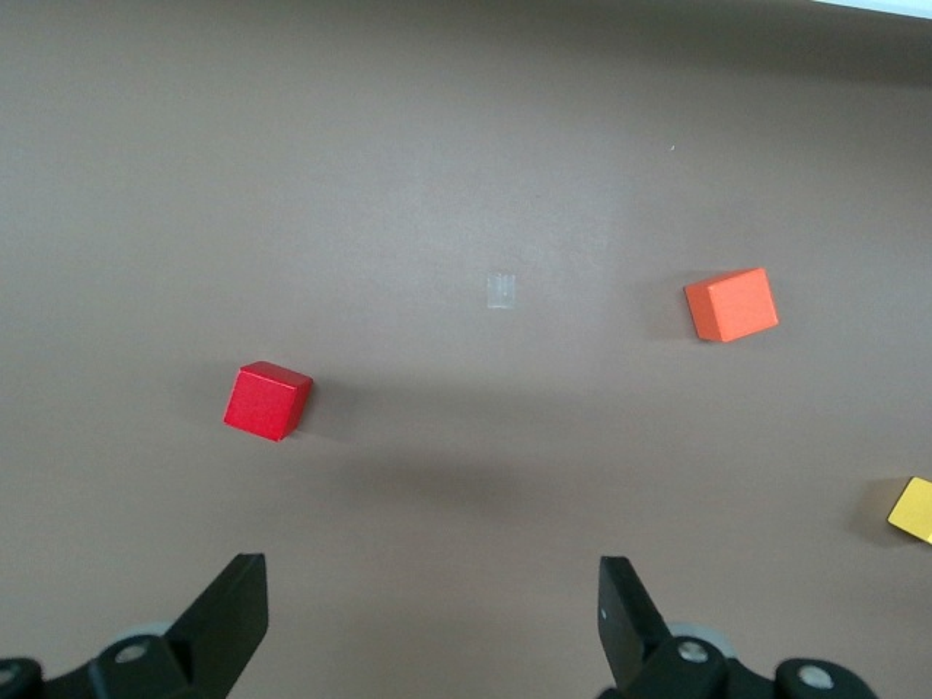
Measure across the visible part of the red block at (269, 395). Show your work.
Actual size ≈ 5.9 cm
Endpoints: (256, 435), (279, 367)
Size in the image = √((279 - 256)² + (435 - 367)²) = 72 px
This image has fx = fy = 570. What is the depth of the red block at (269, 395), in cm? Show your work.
Depth = focal length × actual size / size in the image = 570 × 5.9 / 72 = 46.7 cm
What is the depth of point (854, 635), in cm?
54.2
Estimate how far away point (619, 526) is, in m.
0.52
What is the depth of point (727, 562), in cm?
53.0
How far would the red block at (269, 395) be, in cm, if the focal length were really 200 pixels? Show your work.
Depth = focal length × actual size / size in the image = 200 × 5.9 / 72 = 16.4 cm
